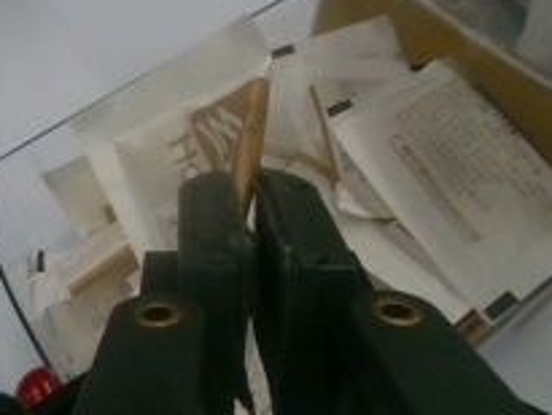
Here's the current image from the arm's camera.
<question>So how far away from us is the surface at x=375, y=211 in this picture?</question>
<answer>Along the camera's viewing axis, the surface at x=375, y=211 is 166 millimetres out.</answer>
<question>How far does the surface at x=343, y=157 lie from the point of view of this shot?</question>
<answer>The distance from the camera to the surface at x=343, y=157 is 175 millimetres.</answer>
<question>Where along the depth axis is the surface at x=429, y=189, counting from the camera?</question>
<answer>The distance between the lens and the surface at x=429, y=189 is 165 millimetres.</answer>
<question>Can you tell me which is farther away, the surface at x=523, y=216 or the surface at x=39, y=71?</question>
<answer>Comparing how far the surface at x=523, y=216 and the surface at x=39, y=71 are from the camera, the farther is the surface at x=39, y=71.</answer>
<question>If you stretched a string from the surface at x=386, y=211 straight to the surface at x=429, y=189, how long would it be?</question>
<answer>Taking depth into account, the surface at x=386, y=211 and the surface at x=429, y=189 are 13 millimetres apart.</answer>
